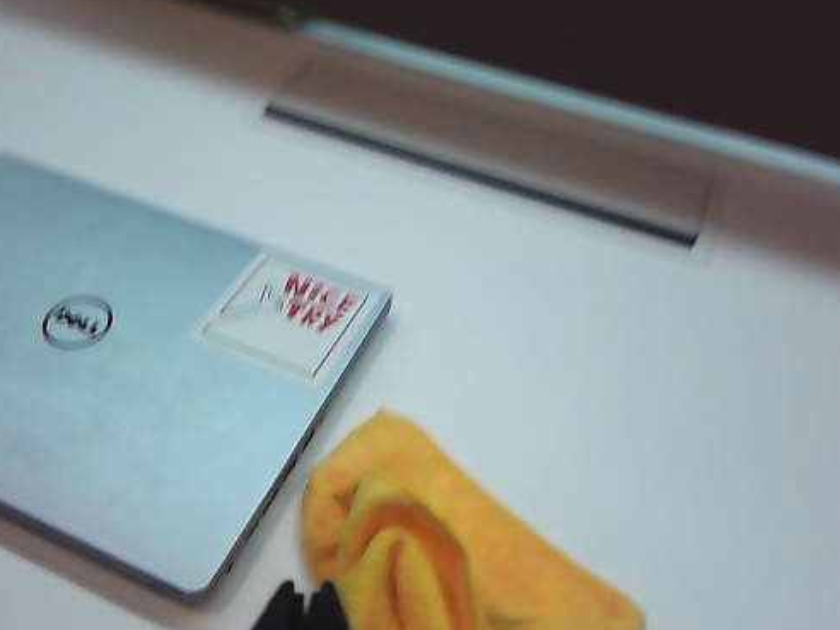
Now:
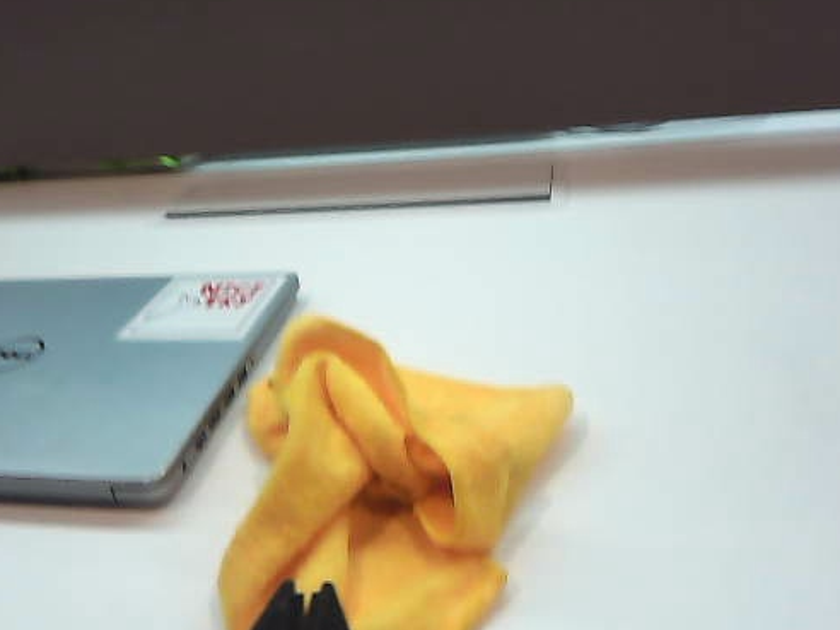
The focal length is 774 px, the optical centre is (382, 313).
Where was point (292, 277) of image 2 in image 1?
[387, 296]
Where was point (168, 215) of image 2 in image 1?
[268, 111]
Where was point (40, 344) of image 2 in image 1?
[108, 315]
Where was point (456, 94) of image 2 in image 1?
[633, 59]
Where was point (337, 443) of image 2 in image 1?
out of view
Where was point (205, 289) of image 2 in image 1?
[291, 284]
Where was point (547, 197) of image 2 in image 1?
[690, 239]
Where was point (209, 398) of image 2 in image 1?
[269, 479]
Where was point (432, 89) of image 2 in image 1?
[608, 44]
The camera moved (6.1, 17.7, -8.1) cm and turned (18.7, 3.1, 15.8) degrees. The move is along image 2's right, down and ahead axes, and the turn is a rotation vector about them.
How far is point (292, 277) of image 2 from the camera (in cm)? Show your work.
Same point in image 1: (387, 296)
Lens distortion: small
With the camera's turn undone = (387, 296) rotated by (-18.7, -3.1, -15.8) degrees = (376, 558)
Shift in y = 558 - 277 = 281 px
Pixels from centre = 558 - 313 = 245 px
Depth = (focal length × move down - pixels from centre × move ahead) / shift = (774 × 17.7 - 245 × (-8.1)) / 281 = (13699.8 - (-1984.5)) / 281 = 15684.3 / 281 = 55.8 cm
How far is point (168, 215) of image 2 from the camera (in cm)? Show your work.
Same point in image 1: (268, 111)
Lens distortion: small
With the camera's turn undone = (268, 111) rotated by (-18.7, -3.1, -15.8) degrees = (213, 408)
Shift in y = 408 - 215 = 193 px
Pixels from centre = 408 - 313 = 95 px
Depth = (focal length × move down - pixels from centre × move ahead) / shift = (774 × 17.7 - 95 × (-8.1)) / 193 = (13699.8 - (-769.5)) / 193 = 14469.3 / 193 = 75.0 cm
